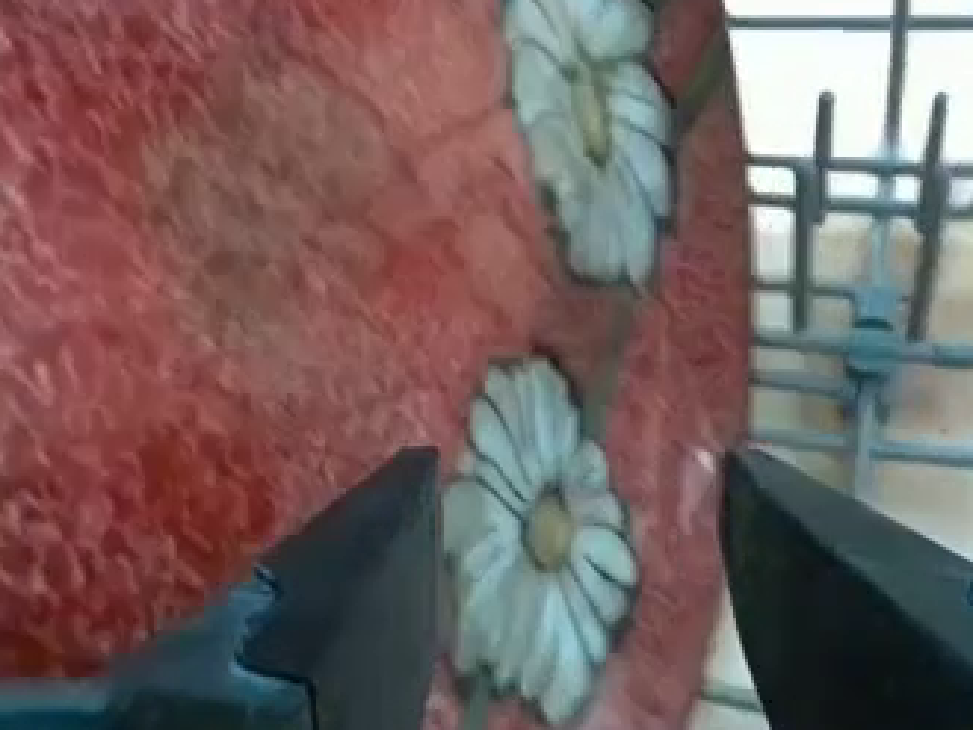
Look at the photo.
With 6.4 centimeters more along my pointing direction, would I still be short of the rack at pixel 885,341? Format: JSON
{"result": true}
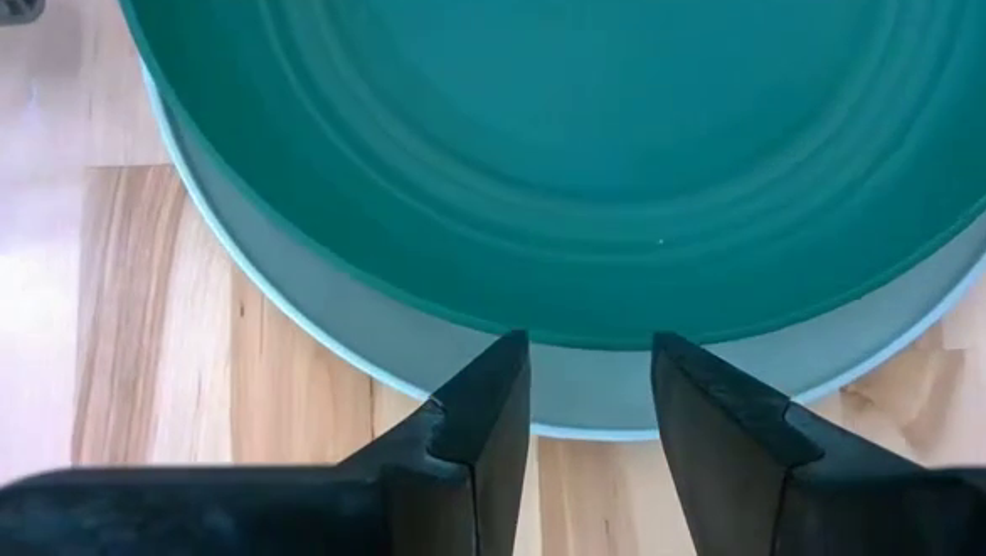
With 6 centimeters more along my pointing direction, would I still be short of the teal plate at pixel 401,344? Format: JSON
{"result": false}
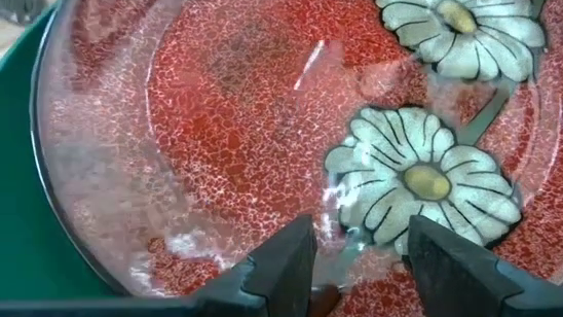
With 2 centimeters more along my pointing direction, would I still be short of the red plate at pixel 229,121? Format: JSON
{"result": true}
